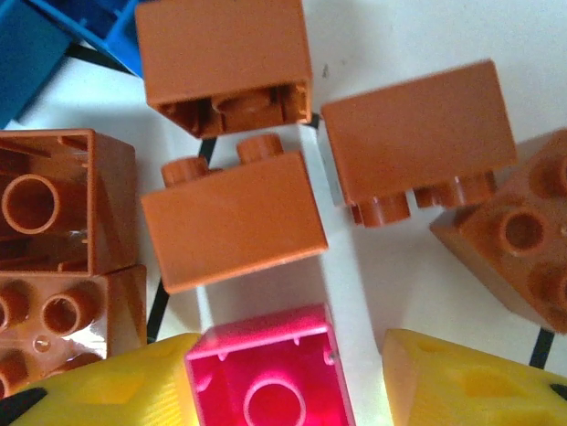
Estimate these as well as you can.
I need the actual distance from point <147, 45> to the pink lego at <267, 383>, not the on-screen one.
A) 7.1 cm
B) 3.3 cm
A) 7.1 cm
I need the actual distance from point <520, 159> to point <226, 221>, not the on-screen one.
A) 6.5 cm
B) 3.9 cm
A) 6.5 cm
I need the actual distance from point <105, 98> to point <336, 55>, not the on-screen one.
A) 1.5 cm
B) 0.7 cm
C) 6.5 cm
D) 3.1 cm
C) 6.5 cm
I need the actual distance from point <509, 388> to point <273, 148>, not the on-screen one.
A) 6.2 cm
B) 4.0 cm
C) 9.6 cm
A) 6.2 cm
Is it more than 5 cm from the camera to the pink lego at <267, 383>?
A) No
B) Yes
B) Yes
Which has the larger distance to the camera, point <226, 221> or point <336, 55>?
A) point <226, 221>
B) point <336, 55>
B) point <336, 55>
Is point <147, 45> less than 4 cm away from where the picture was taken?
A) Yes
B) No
B) No
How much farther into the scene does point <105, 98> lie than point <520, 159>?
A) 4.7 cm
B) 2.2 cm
B) 2.2 cm
